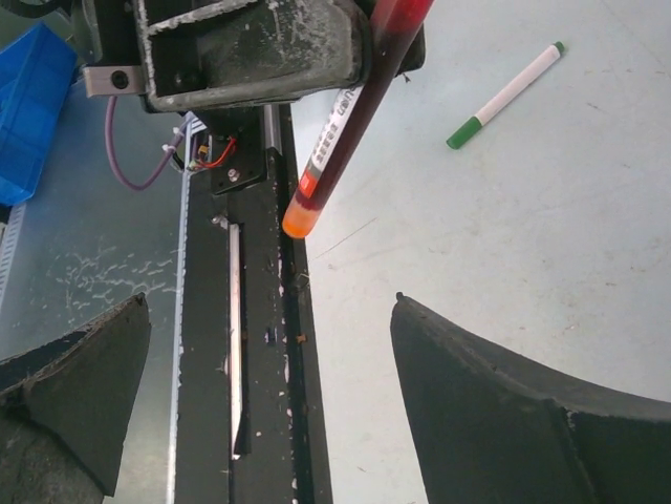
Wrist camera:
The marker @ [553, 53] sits 0.383 m from the gripper's fingertips.
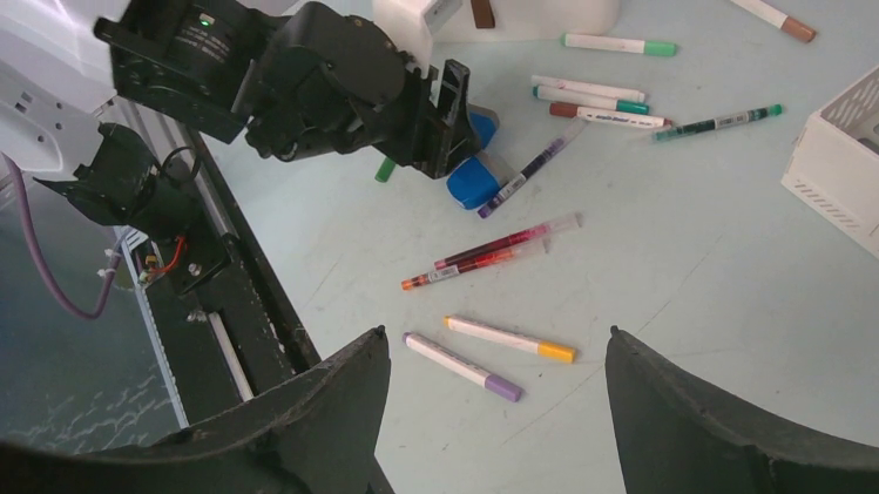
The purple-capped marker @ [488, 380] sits 0.288 m from the gripper's fingertips.
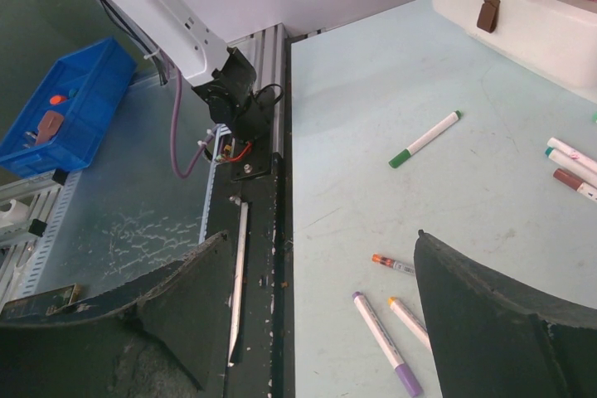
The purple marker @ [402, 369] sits 0.276 m from the gripper's fingertips.
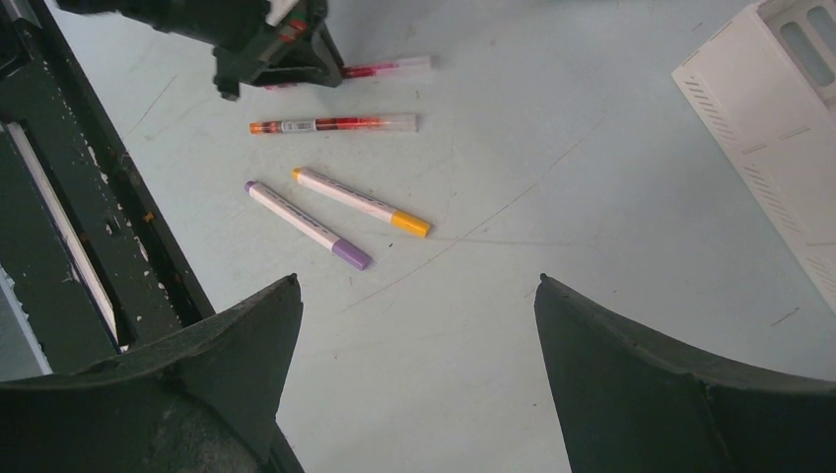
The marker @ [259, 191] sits 0.249 m from the gripper's fingertips.
